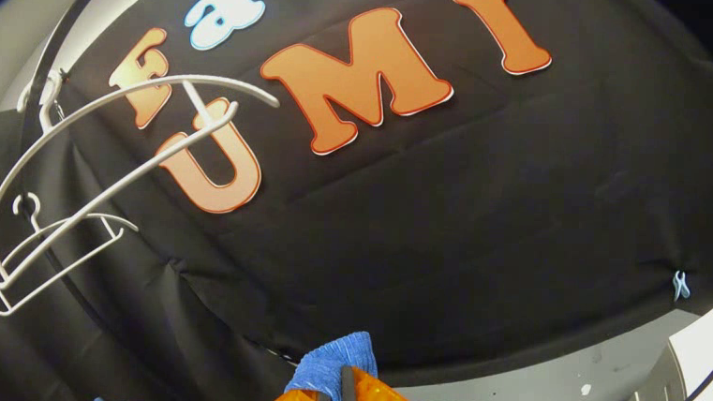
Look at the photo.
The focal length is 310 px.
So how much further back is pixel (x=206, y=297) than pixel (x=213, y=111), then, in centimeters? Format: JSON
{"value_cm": 14.2}

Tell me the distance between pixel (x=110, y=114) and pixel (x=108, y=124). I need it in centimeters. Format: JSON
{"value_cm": 3.5}

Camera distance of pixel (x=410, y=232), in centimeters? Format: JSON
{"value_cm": 77.6}

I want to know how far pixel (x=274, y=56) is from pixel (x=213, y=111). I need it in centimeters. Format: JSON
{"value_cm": 22.0}

